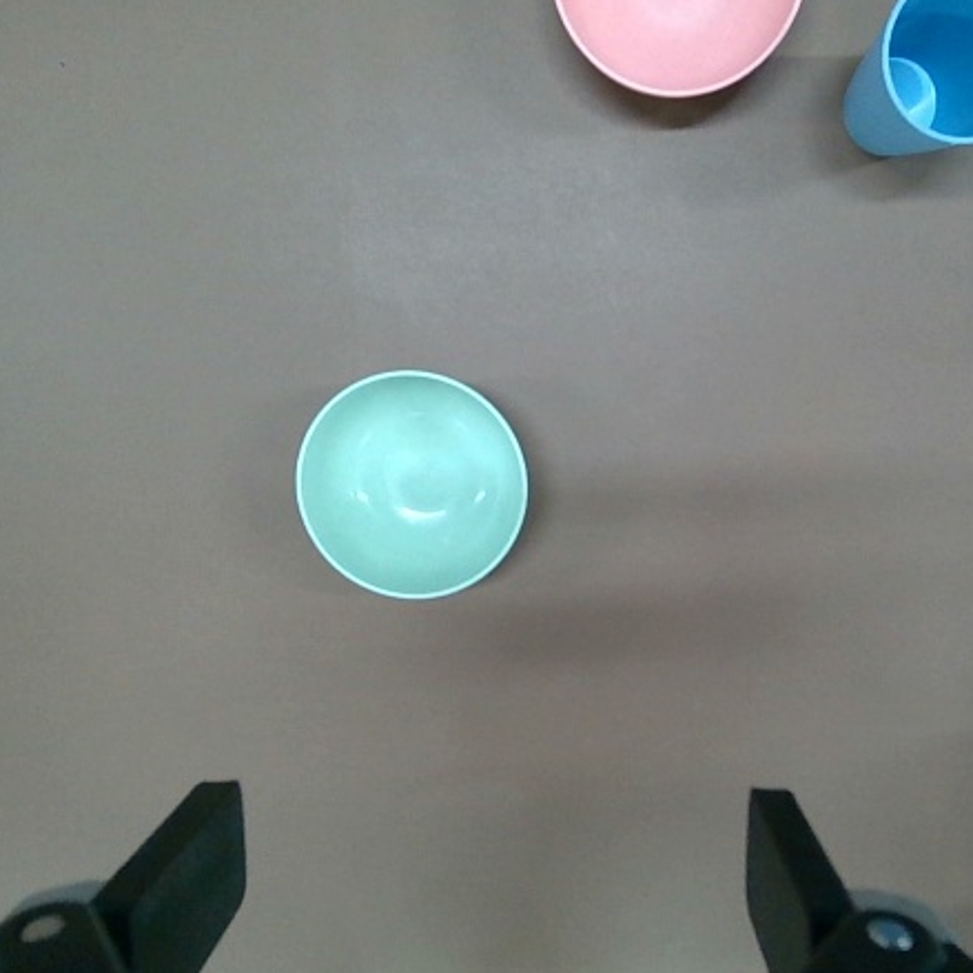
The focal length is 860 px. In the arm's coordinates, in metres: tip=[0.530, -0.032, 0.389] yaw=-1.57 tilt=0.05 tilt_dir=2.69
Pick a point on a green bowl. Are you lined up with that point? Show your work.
Green bowl: pixel (413, 479)
Where the gripper would land: (550, 487)
Gap right in the image: about -0.086 m
Gap up in the image: about 0.008 m
Image right, in the arm's axes = (cos(yaw), sin(yaw)) = (cos(-1.57), sin(-1.57)) = (0.001, -1.000)
Image up, in the arm's axes = (-sin(yaw), cos(yaw)) = (1.000, 0.001)
Move = gap right * image right + gap up * image up = -0.086 * (0.001, -1.000) + 0.008 * (1.000, 0.001) = (0.008, 0.086) m
Target = tip + move = (0.530, -0.032) + (0.008, 0.086) = (0.538, 0.054) m
Distance to move = sqrt(0.008^2 + 0.086^2) = 0.086 m
Lined up (within 0.02 m)? 0.086 >= 0.02, so no
